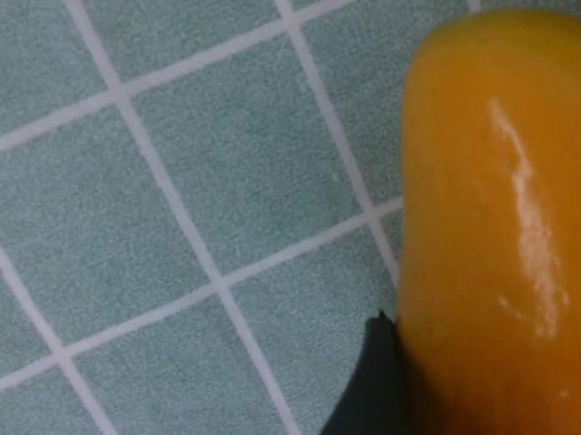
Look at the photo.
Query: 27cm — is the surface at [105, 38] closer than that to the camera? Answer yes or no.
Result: yes
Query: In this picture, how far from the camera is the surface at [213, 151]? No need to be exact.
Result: 13cm
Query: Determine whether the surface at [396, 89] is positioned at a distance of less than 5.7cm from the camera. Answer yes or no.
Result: no
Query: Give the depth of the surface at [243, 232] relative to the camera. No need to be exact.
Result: 14cm
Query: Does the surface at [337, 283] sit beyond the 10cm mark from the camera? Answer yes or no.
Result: yes
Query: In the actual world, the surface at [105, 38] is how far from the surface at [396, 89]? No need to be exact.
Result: 7cm
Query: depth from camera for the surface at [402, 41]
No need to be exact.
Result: 13cm
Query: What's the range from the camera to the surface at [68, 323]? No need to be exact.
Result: 14cm
